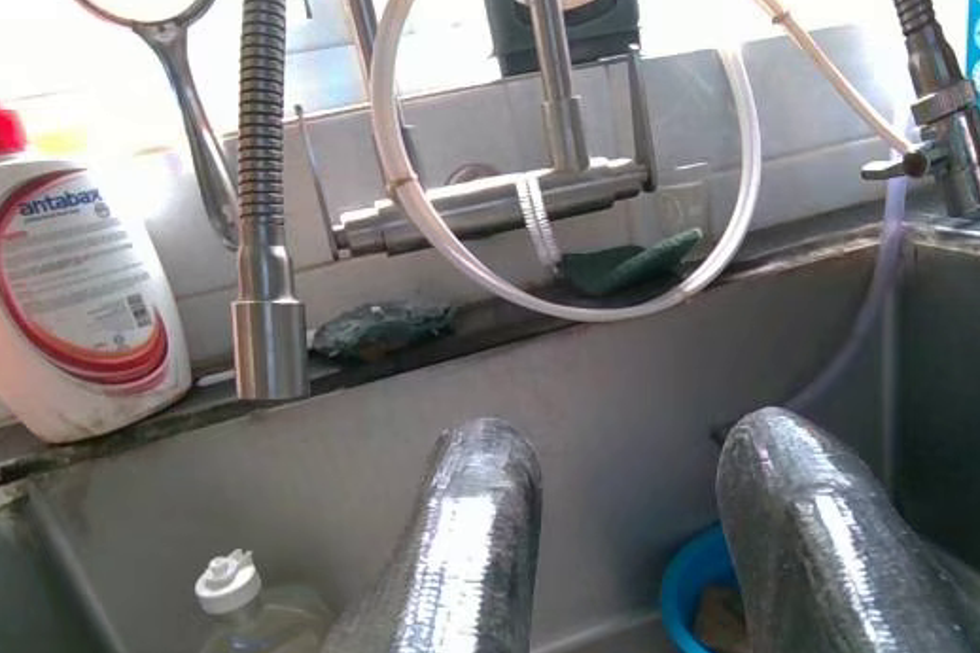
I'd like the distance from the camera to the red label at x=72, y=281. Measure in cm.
About 35.1 cm from the camera.

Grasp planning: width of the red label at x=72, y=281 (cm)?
6.7 cm wide.

